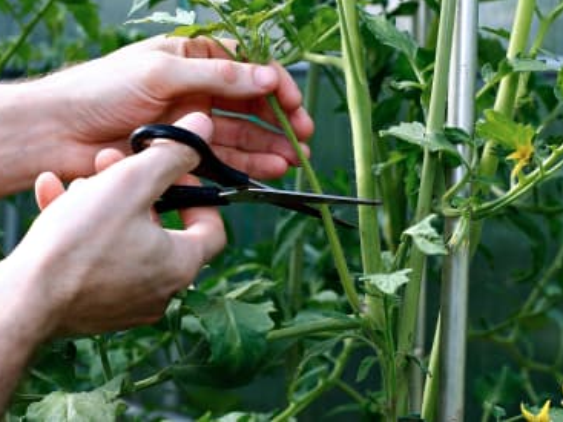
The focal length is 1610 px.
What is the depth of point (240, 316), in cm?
96.9
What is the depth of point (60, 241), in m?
0.887
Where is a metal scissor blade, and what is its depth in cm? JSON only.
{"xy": [287, 197], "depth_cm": 100.4}
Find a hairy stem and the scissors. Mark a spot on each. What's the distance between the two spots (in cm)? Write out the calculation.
Hairy stem: pixel (322, 209), depth ≈ 99.9 cm
Scissors: pixel (227, 180), depth ≈ 101.6 cm
Gap across the image ≈ 6.3 cm
Depth gap = 101.6 - 99.9 = 1.7 cm
Straight-line distance = √(gap across the image² + depth gap²) = √(6.3² + 1.7²) = 6.5 cm
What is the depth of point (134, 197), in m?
0.915
